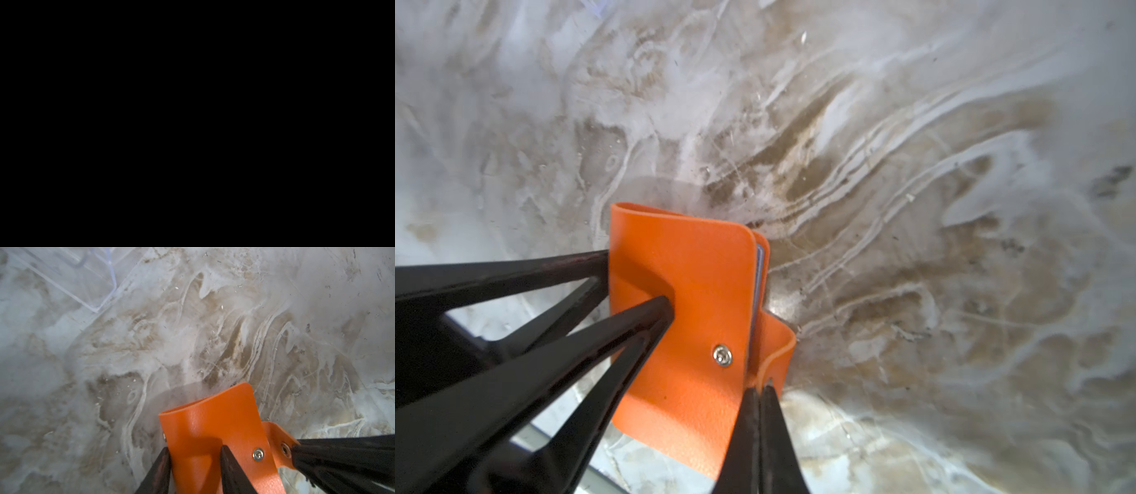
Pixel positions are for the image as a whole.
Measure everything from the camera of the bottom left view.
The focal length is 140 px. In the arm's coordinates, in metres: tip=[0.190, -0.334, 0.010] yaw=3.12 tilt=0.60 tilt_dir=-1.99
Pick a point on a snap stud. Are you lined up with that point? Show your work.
Snap stud: pixel (257, 454)
Going straight down, the gripper lands at: (194, 457)
Gap right in the image: about 0.046 m
Gap up in the image: about -0.001 m
Image right, in the arm's axes = (cos(yaw), sin(yaw)) = (cos(3.12), sin(3.12)) = (-1.000, 0.022)
Image up, in the arm's axes = (-sin(yaw), cos(yaw)) = (-0.022, -1.000)
Move = gap right * image right + gap up * image up = 0.046 * (-1.000, 0.022) + (-0.001) * (-0.022, -1.000) = (-0.046, 0.002) m
New position = tip + move = (0.190, -0.334) + (-0.046, 0.002) = (0.144, -0.332) m
Distance to move = sqrt((-0.046)^2 + 0.002^2) = 0.046 m
Lined up (within 0.02 m)? 0.046 >= 0.02, so no
